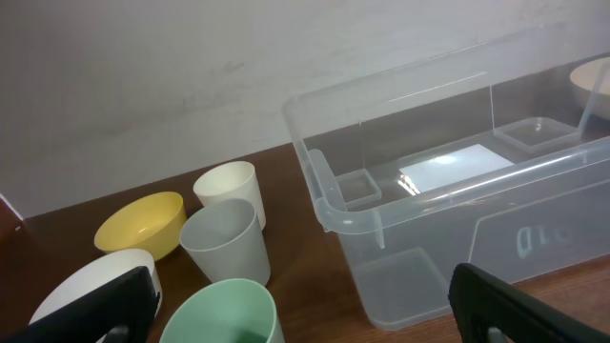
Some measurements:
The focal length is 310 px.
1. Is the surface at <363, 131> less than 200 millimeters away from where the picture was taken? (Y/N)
N
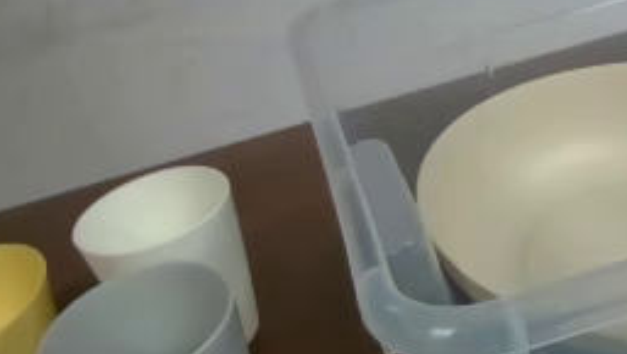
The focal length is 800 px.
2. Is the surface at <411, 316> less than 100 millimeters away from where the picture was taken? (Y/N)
N
